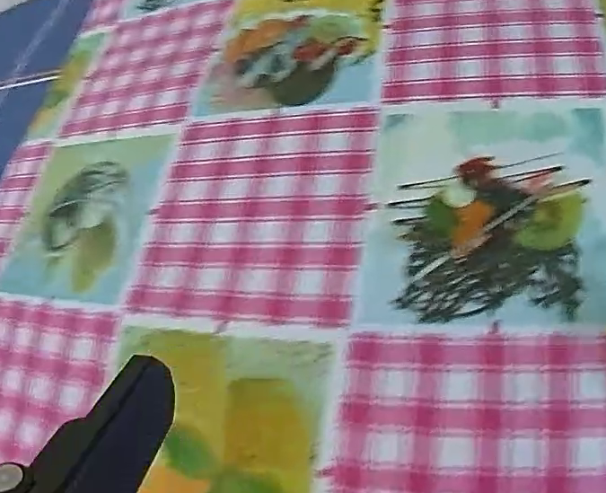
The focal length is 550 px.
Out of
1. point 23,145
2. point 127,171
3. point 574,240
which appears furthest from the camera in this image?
point 23,145

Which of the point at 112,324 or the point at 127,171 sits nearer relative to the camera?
the point at 112,324

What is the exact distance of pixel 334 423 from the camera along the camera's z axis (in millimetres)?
218

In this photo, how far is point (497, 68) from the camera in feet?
0.889

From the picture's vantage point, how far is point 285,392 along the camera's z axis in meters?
0.231

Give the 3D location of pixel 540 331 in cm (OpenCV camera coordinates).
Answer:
(9.4, 3.6, 20.5)

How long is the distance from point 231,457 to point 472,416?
10.3 cm

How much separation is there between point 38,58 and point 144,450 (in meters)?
0.482

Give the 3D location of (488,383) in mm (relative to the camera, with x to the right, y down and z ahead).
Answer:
(71, 55, 203)

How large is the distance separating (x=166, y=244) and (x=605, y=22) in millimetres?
276

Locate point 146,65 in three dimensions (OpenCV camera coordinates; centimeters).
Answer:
(-11.9, -13.0, 38.1)

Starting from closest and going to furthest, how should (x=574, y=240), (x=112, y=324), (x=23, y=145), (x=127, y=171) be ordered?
(x=574, y=240), (x=112, y=324), (x=127, y=171), (x=23, y=145)

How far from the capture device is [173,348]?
26.0cm

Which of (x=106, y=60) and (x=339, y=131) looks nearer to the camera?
(x=339, y=131)

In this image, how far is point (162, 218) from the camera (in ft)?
0.998

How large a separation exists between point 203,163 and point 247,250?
0.069m

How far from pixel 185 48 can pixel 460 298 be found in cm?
26.9

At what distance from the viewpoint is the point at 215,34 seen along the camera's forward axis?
369mm

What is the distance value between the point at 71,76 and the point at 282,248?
0.914 ft

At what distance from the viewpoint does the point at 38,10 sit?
21.01 inches

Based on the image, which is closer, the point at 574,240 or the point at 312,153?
the point at 574,240

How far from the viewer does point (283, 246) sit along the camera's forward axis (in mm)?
268

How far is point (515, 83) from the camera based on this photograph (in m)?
0.263
